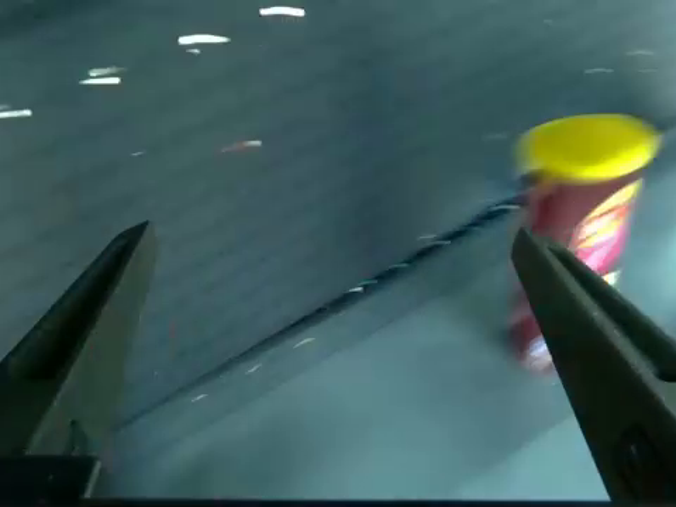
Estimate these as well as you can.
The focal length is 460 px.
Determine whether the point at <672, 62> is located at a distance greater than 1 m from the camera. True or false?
False
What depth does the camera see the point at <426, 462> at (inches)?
Roughly 14.6 in.
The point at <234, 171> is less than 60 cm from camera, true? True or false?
True
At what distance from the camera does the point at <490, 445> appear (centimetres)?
I'd say 37.4 cm.
